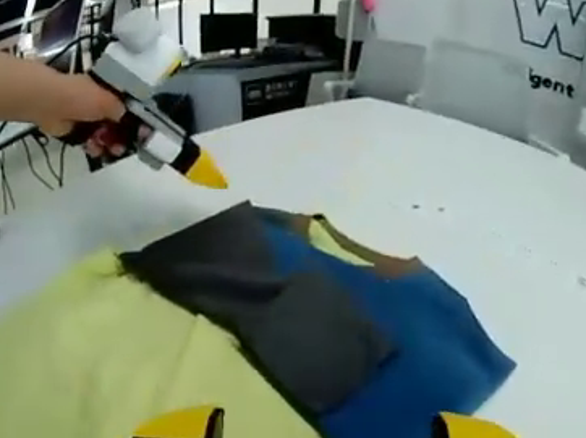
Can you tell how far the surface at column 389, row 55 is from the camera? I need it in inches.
Looks like 85.0 in.
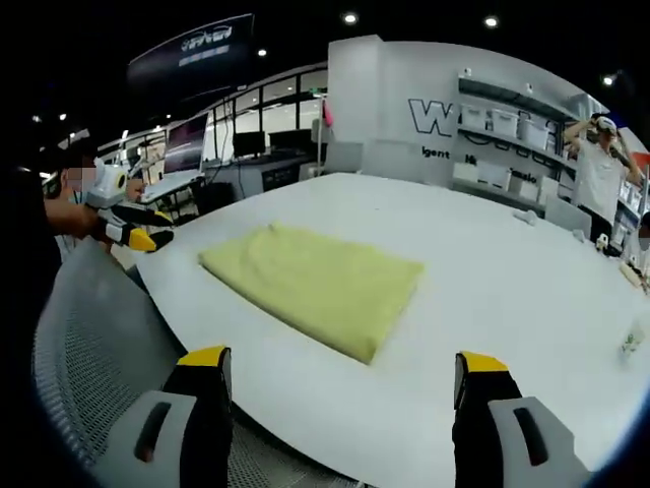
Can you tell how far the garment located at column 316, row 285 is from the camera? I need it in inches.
Looks like 12.3 in.
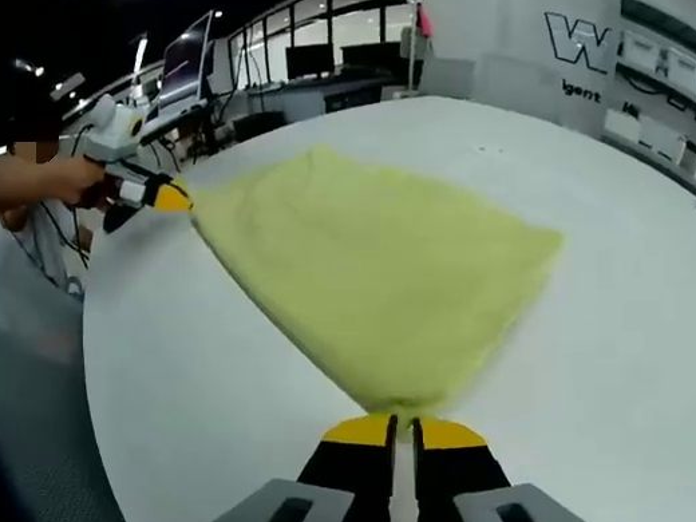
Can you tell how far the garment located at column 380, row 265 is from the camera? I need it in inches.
Looks like 8.1 in.
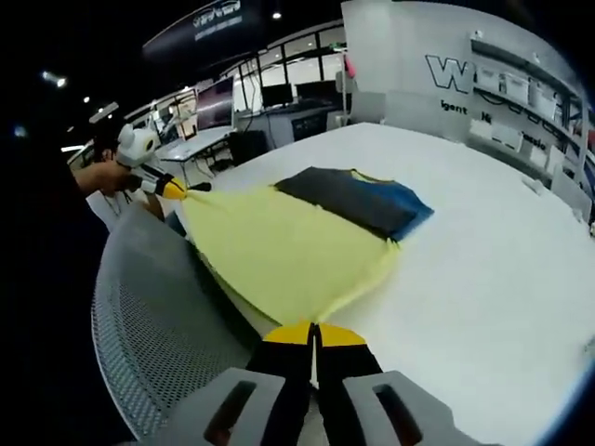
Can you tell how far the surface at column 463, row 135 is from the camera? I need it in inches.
Looks like 65.8 in.
